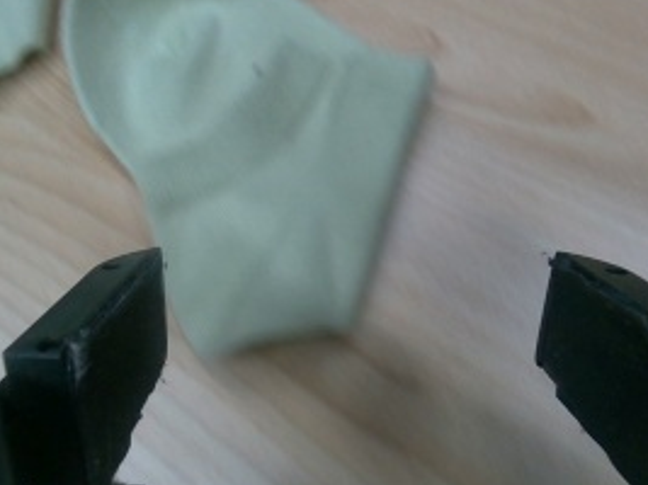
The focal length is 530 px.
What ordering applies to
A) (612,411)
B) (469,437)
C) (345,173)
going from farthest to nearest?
(345,173) → (469,437) → (612,411)

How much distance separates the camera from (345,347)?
0.144 meters

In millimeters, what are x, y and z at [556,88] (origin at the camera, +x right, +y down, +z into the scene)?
(71, -47, 165)

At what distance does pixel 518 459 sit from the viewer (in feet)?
0.439

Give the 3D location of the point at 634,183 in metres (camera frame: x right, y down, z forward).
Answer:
(0.089, -0.017, 0.155)

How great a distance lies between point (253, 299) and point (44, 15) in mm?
126

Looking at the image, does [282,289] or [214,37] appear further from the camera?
[214,37]

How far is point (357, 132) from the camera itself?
163 mm

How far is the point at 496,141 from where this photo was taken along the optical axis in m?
0.161

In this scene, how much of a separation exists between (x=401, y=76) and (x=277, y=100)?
0.040m

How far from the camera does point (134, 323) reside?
3.23 inches

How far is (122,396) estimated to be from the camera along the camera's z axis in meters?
0.077

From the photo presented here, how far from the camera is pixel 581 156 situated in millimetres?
158

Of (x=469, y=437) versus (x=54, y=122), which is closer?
(x=469, y=437)

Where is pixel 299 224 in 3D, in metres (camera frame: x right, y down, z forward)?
(-0.007, -0.005, 0.155)

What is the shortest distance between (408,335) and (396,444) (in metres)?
0.029

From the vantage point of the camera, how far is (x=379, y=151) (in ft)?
0.529

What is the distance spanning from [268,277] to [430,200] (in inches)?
2.06

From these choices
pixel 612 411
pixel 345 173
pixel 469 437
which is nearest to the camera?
pixel 612 411

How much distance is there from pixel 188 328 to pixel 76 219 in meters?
0.050

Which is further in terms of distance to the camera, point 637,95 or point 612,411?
point 637,95

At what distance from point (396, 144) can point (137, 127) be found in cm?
8.2

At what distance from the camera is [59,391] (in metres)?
0.063
